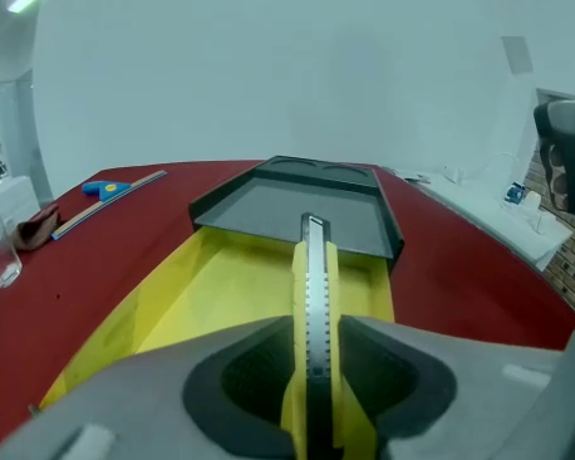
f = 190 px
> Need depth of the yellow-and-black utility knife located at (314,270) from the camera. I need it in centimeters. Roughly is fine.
The camera sees the yellow-and-black utility knife located at (314,270) at a depth of 12cm.
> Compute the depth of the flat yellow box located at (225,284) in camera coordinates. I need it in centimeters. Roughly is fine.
The flat yellow box located at (225,284) has a depth from the camera of 20cm.
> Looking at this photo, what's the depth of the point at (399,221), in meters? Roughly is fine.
Looking through the camera, the point at (399,221) is about 0.33m away.
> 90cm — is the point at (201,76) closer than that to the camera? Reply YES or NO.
YES
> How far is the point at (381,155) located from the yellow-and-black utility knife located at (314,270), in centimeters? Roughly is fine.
The real-world distance between the point at (381,155) and the yellow-and-black utility knife located at (314,270) is approximately 77cm.
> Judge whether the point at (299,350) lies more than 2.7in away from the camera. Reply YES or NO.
YES
